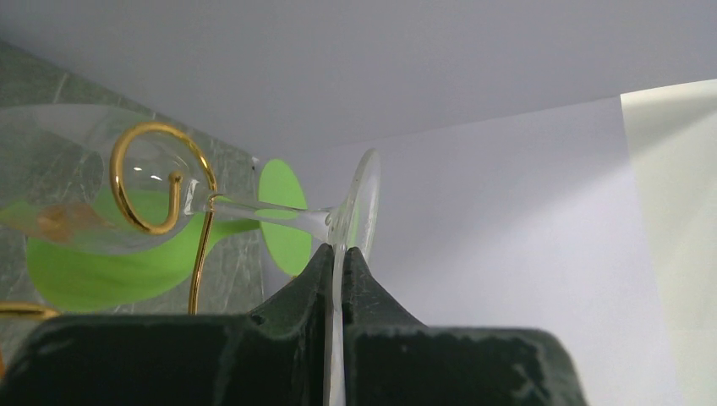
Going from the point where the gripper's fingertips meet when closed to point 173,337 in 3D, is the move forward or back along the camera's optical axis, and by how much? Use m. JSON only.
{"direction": "back", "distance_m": 0.117}

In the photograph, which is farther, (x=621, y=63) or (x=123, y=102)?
(x=621, y=63)

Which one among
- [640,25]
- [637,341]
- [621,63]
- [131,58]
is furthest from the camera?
[637,341]

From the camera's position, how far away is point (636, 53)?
0.613 metres

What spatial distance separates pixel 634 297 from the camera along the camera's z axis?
0.759 metres

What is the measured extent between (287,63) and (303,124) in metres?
0.239

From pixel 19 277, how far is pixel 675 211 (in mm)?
1174

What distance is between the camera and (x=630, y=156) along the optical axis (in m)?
0.783

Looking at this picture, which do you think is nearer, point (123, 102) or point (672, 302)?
point (123, 102)

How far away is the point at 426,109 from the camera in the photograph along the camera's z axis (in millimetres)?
758

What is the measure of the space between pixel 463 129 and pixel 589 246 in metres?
0.377

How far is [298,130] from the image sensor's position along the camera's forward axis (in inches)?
31.25

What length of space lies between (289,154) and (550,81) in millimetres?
611

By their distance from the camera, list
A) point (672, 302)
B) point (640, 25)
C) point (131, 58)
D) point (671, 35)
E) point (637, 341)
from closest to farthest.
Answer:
point (131, 58) < point (640, 25) < point (671, 35) < point (637, 341) < point (672, 302)

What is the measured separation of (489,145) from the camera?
0.850m

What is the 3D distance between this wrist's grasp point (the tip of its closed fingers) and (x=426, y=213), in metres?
0.738

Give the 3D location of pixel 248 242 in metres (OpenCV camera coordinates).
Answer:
(-0.254, 0.086, 0.847)

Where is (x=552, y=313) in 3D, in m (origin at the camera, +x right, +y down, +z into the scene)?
(0.425, 0.235, 0.789)

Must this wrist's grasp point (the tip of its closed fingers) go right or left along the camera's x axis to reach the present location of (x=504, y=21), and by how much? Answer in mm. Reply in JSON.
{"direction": "right", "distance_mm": 202}

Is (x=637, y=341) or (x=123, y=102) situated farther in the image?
(x=637, y=341)

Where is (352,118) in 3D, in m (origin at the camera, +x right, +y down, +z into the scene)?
(-0.011, -0.180, 0.761)

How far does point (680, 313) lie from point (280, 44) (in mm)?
1002

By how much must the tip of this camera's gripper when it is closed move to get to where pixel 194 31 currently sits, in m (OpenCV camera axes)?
(-0.187, -0.223, 0.280)

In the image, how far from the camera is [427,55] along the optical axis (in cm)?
54.8

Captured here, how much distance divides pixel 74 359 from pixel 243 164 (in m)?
0.891

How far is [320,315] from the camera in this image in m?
0.077

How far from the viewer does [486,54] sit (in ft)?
1.846
